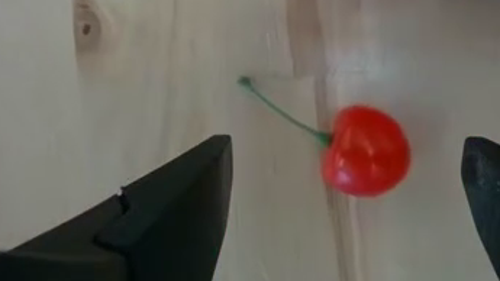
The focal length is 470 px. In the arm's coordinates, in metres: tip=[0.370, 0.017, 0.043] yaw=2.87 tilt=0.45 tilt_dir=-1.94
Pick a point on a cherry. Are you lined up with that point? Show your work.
Cherry: pixel (365, 151)
Where the gripper would land: (341, 150)
Error right in the picture ~ 0.006 m
Error up in the picture ~ 0.000 m
Picture right, in the arm's axes = (cos(yaw), sin(yaw)) = (cos(2.87), sin(2.87)) = (-0.963, 0.268)
Picture up, in the arm's axes = (-sin(yaw), cos(yaw)) = (-0.268, -0.963)
Move = error right * picture right + error up * picture up = 0.006 * (-0.963, 0.268) + 0.000 * (-0.268, -0.963) = (-0.006, 0.002) m
New position = tip + move = (0.370, 0.017) + (-0.006, 0.002) = (0.364, 0.019) m
Length of the move = sqrt((-0.006)**2 + 0.002**2) = 0.006 m
Lined up (within 0.02 m)? 0.006 < 0.02, so yes
